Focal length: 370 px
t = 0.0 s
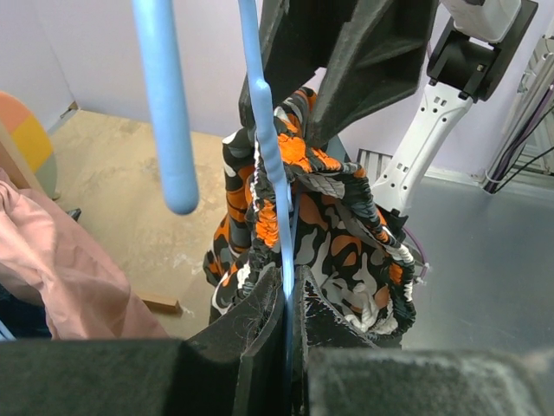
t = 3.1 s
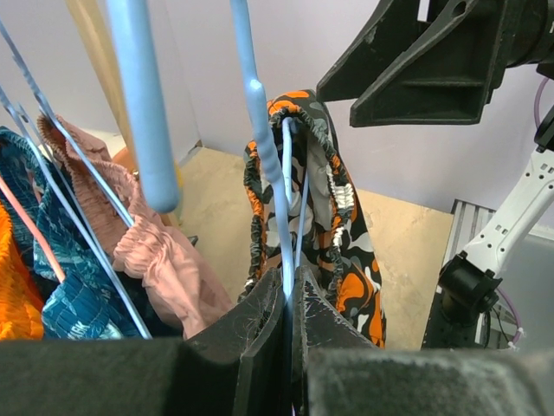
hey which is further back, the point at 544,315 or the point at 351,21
point at 351,21

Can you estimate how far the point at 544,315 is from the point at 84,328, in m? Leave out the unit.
0.725

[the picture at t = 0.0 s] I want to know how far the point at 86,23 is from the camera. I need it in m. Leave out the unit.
0.831

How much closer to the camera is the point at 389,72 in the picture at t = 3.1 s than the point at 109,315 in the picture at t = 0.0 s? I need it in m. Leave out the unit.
0.097

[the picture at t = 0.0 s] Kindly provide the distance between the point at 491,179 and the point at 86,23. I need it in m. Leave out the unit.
0.945

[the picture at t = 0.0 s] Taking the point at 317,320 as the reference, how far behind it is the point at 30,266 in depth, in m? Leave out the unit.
0.134

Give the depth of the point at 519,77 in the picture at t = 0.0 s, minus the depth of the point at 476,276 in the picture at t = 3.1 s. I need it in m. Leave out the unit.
0.145

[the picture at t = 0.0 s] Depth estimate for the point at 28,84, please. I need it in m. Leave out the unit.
0.858

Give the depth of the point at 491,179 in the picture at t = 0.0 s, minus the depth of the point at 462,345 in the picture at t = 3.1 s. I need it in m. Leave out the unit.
0.192

